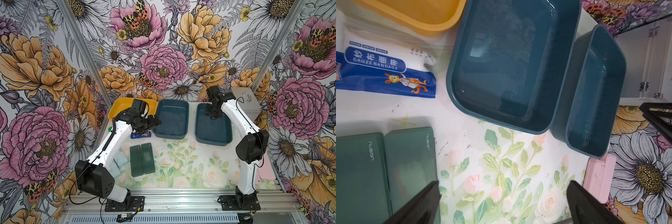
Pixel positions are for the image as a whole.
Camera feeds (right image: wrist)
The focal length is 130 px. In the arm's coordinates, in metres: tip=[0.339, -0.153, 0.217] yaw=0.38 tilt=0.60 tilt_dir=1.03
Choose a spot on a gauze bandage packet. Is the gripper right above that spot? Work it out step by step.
Gauze bandage packet: at (371, 67)
Where the gripper would land: (458, 129)
Offset right in the image ≈ -0.114 m
Offset up in the image ≈ 0.102 m
Image right, in the arm's axes = (cos(yaw), sin(yaw)) = (cos(0.38), sin(0.38)) = (0.929, 0.371)
Image up, in the arm's axes = (-sin(yaw), cos(yaw)) = (-0.371, 0.929)
Move = offset right × image right + offset up × image up = -0.114 × (0.929, 0.371) + 0.102 × (-0.371, 0.929) = (-0.144, 0.052) m
Target = tip + move = (0.339, -0.153) + (-0.144, 0.052) = (0.195, -0.101) m
Length of the move = √((-0.144)² + 0.052²) = 0.153 m
Lined up (within 0.02 m)? 0.153 ≥ 0.02, so no
